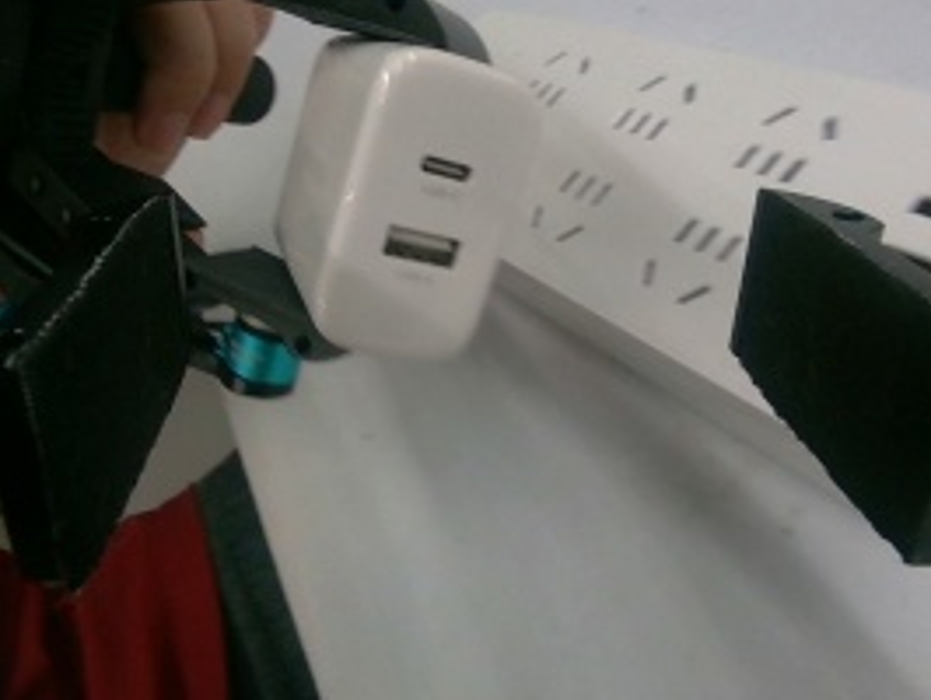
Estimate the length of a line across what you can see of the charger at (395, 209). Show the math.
Real size ≈ 5.0 cm
Edge pixels: (357, 347), (441, 51)
Apparent size = √((441 - 357)² + (347 - 51)²) = 308 px
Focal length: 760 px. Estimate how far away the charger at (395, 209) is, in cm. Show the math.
Distance = focal length × real size / apparent size = 760 × 5.0 / 308 = 12.3 cm
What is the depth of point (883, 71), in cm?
22.1
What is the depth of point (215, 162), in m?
0.423
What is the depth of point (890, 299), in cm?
8.2
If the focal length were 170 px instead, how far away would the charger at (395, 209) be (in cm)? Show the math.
Distance = focal length × real size / apparent size = 170 × 5.0 / 308 = 2.8 cm
